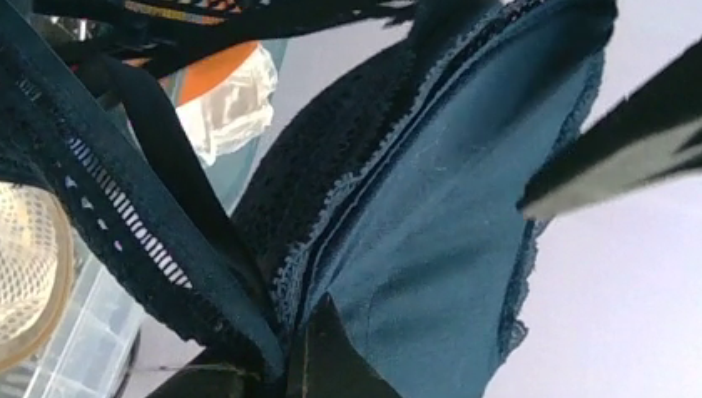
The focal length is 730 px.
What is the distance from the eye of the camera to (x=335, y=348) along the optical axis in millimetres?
103

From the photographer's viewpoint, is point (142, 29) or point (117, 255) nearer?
point (117, 255)

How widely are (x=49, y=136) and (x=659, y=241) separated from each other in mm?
642

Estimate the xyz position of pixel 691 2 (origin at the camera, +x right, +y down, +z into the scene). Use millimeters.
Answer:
(338, -195, 735)

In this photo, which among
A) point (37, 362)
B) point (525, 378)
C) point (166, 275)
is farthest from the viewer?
point (525, 378)

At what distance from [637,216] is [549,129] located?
0.545 meters

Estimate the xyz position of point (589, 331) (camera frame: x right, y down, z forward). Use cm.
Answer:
(21.8, 12.2, 67.1)

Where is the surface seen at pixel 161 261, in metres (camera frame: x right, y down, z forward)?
(-0.030, 0.010, 0.114)

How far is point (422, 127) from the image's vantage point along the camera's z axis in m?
0.135

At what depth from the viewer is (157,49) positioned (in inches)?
6.85

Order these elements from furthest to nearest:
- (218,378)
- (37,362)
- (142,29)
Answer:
(37,362)
(142,29)
(218,378)

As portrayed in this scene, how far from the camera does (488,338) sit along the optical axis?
0.719 feet

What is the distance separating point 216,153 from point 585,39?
1.792ft

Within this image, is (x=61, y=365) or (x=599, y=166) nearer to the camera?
(x=599, y=166)

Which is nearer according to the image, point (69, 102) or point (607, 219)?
point (69, 102)

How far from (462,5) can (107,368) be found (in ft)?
1.907

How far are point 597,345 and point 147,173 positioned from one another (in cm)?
62.5

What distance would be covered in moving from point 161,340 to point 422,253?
67.9 cm

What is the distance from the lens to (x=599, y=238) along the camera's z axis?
676mm

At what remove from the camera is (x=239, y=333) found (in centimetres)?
10.7

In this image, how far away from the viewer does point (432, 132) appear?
0.140 meters

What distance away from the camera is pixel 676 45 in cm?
73.5

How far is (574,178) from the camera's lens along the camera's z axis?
150 millimetres
